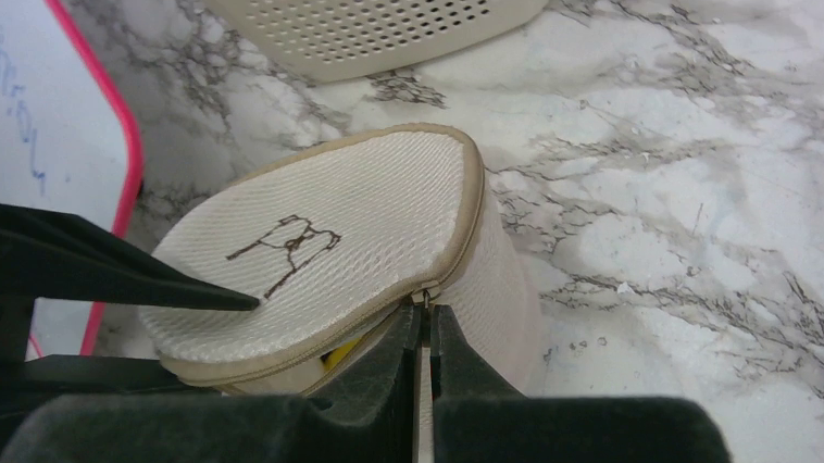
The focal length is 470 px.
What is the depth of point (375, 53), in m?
0.350
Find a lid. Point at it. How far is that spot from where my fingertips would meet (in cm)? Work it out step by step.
Where the fingertips would meet: at (427, 312), depth ≈ 14.9 cm
Lid: at (338, 229), depth ≈ 17.9 cm
Ahead = object depth − fingertip depth = 17.9 − 14.9 = 3.0 cm
Right of the fingertips ≈ -3.5 cm
Down from the fingertips ≈ -2.8 cm
Straight-line distance = √(ahead² + right² + down²) = √(3.0² + (-3.5)² + (-2.8)²) = 5.4 cm
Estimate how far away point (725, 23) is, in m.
0.318
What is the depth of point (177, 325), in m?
0.168
